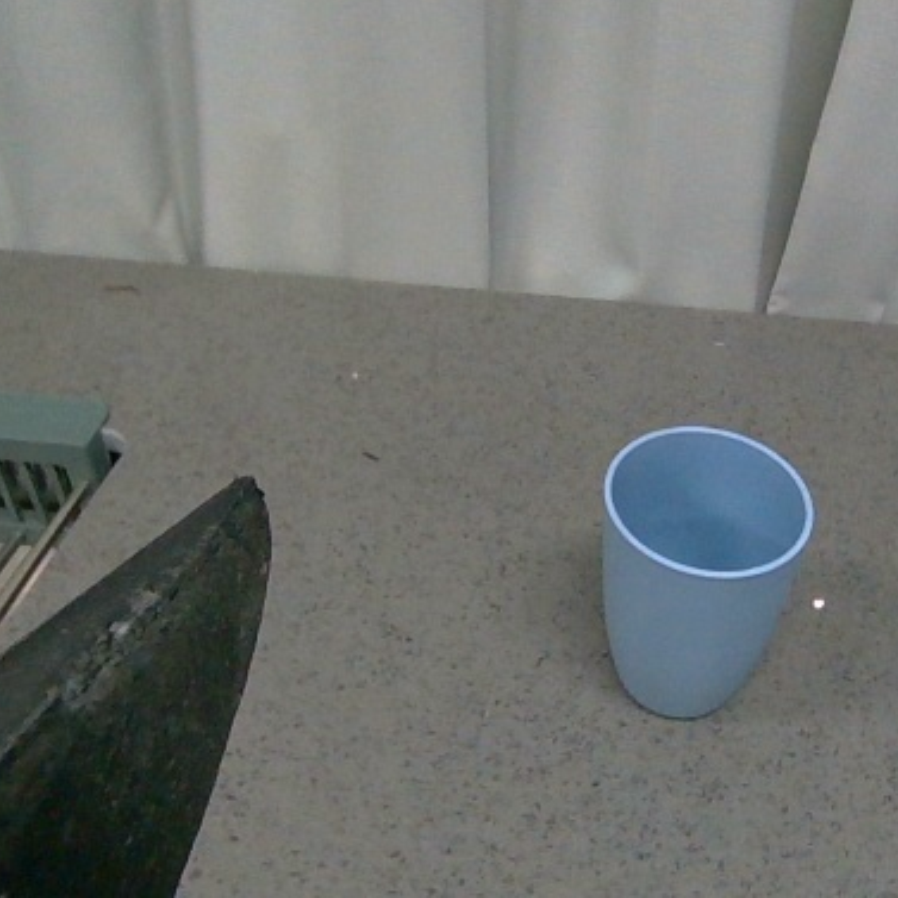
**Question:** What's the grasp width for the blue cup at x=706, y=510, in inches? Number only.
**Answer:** 2.8

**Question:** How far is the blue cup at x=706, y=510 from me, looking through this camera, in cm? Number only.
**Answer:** 40.9

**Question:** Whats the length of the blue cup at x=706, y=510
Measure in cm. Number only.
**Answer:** 11.4

